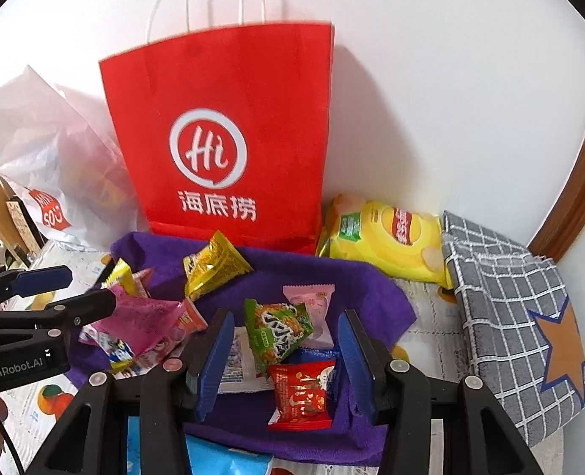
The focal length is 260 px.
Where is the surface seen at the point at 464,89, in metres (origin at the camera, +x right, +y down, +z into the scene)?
(0.217, -0.189, 0.236)

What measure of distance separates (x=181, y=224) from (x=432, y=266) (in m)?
0.322

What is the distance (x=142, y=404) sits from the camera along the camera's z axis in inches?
2.01

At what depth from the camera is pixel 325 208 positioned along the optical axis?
0.380m

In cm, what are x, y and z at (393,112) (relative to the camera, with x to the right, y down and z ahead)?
(12.5, -15.7, 28.1)

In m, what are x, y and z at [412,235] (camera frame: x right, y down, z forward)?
(0.158, -0.003, 0.317)

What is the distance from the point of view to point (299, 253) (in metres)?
0.298

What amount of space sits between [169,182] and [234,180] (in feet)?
0.266

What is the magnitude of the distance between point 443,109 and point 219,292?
1.186 feet

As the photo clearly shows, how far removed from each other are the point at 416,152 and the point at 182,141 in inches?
11.37

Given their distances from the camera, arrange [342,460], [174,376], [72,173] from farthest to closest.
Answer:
[72,173], [342,460], [174,376]

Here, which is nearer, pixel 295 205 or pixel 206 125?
pixel 206 125

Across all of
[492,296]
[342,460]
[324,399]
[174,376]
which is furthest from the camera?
[492,296]

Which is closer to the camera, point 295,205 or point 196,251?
point 295,205

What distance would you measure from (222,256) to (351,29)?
296 millimetres

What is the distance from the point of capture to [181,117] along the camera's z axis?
20.8cm

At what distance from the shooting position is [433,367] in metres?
0.223

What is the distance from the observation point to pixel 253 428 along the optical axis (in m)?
0.182

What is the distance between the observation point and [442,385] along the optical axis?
0.217ft

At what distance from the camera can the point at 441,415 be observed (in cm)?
5.9

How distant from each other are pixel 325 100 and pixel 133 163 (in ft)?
0.713

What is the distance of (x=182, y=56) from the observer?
0.165 meters

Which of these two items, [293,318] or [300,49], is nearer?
[300,49]
